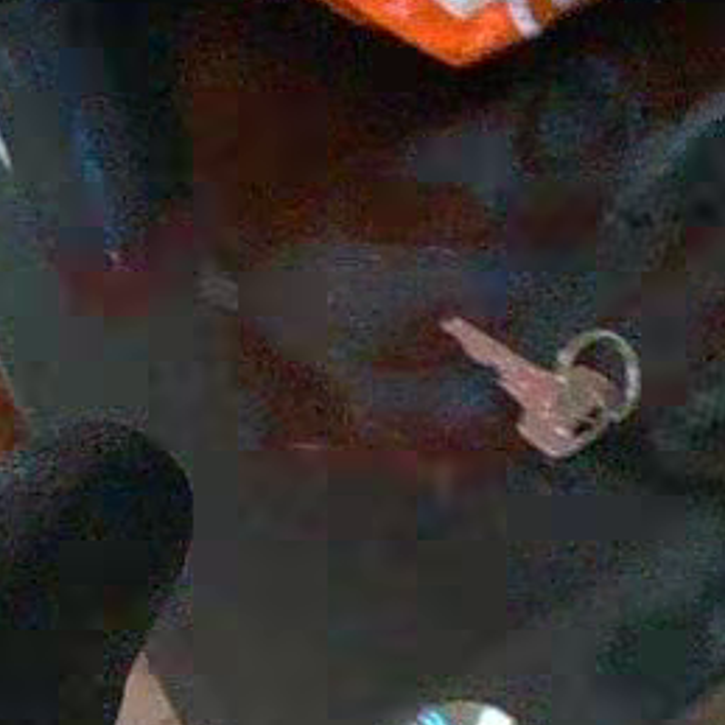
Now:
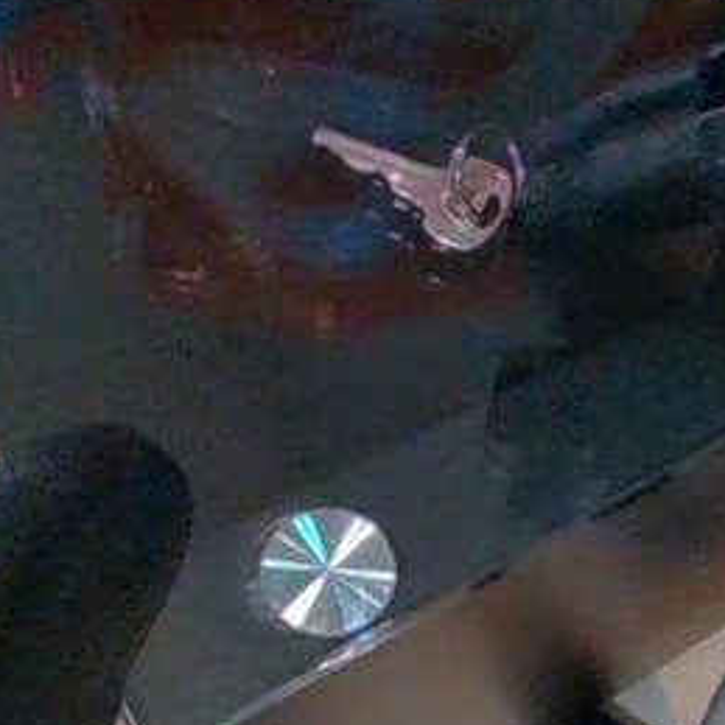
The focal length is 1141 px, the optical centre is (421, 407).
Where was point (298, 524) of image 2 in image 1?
[429, 722]
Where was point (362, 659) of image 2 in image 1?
out of view
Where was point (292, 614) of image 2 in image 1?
out of view
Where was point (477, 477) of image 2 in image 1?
[603, 657]
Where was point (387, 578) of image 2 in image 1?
out of view
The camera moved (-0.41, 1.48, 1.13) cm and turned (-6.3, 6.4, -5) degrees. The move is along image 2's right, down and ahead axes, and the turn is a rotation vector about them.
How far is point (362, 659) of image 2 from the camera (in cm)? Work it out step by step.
In image 1: out of view, so can't triangulate
Depth ≈ 24.7 cm
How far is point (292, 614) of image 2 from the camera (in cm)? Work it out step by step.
In image 1: out of view, so can't triangulate
Depth ≈ 24.3 cm
